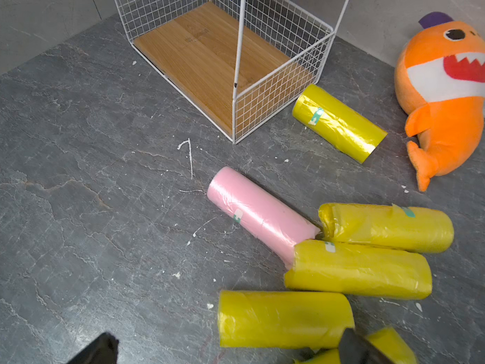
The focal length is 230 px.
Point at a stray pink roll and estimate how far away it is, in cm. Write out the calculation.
Pixel: (273, 222)
Edge pixels: (216, 174), (297, 243)
Span in the image = √((297 - 216)² + (243 - 174)²) = 106 px
Actual span ≈ 12.3 cm
Depth = focal length × actual span / span in the image = 230 × 12.3 / 106 = 26.7 cm
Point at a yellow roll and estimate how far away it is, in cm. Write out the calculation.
Pixel: (287, 320)
Edge pixels: (218, 318), (353, 321)
Span in the image = √((353 - 218)² + (321 - 318)²) = 135 px
Actual span ≈ 13.2 cm
Depth = focal length × actual span / span in the image = 230 × 13.2 / 135 = 22.5 cm
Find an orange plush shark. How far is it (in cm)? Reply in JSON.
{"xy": [443, 67], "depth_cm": 31.0}
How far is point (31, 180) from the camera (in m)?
0.332
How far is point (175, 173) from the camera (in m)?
0.340
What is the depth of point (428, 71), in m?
0.319
